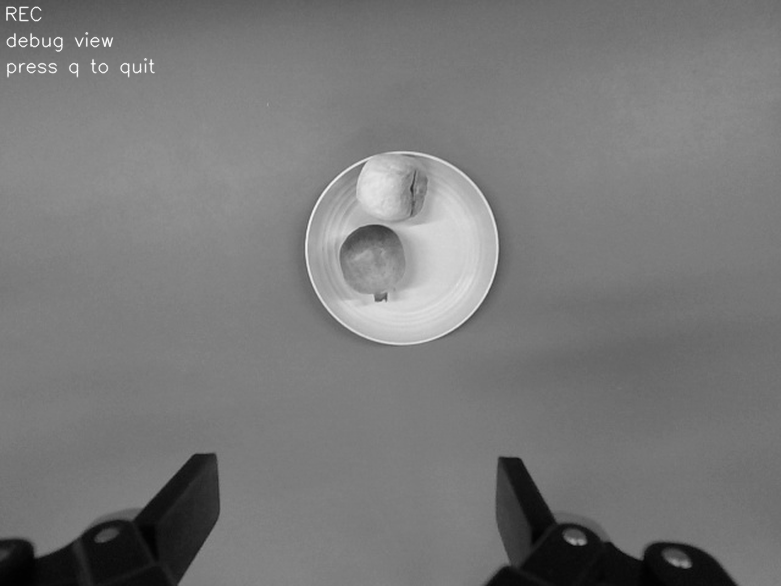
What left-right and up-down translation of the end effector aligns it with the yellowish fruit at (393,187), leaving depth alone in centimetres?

right: 1.4, then up: 13.2

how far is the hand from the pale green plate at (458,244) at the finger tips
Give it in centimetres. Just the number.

43.2

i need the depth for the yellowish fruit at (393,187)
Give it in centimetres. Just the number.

48.9

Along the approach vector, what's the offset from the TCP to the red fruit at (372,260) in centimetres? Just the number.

34.2

